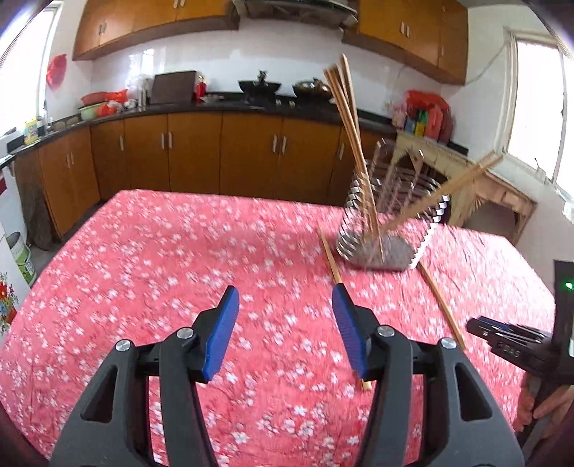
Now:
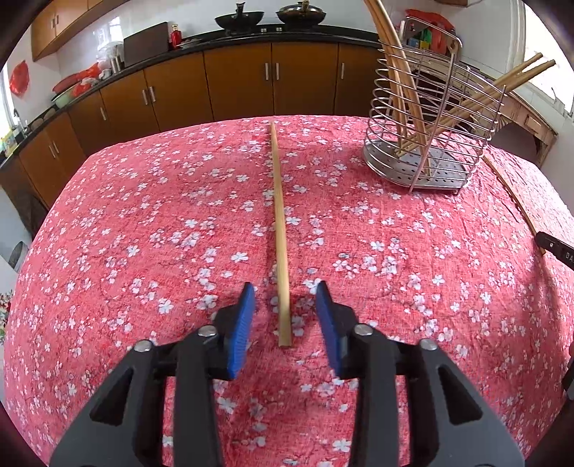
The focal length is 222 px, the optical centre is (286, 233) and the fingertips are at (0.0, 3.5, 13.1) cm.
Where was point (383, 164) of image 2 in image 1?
[347, 251]
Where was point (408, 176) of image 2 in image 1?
[364, 260]
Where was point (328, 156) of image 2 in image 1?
[311, 240]
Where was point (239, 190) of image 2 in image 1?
[248, 257]
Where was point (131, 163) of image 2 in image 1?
[165, 214]
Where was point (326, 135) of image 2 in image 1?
[313, 224]
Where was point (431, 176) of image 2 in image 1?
[383, 260]
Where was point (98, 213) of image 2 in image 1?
[138, 247]
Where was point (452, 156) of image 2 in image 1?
[407, 244]
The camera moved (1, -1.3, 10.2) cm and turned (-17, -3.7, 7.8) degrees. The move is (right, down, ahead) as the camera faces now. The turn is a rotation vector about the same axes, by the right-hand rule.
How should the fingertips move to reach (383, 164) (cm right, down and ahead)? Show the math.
Match in image 1: (347, 251)
Lens distortion: too large to triangulate
Estimated depth ≈ 18.5 cm
Right of the camera ≈ 9.0 cm
Down from the camera ≈ -6.4 cm
From the fingertips = (right, down, depth) - fingertips = (9.0, -6.4, 18.5) - (0.0, 3.5, 13.1) = (9.0, -9.9, 5.4) cm
If I closed now, would that point be between the fingertips? no
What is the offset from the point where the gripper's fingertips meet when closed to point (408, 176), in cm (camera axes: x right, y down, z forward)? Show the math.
Match in image 1: (364, 260)
Lens distortion: too large to triangulate
Estimated depth ≈ 19.0 cm
Right of the camera ≈ 12.0 cm
Down from the camera ≈ -5.6 cm
From the fingertips = (right, down, depth) - fingertips = (12.0, -5.6, 19.0) - (0.0, 3.5, 13.1) = (12.0, -9.1, 5.9) cm
If I closed now, would that point be between the fingertips? no
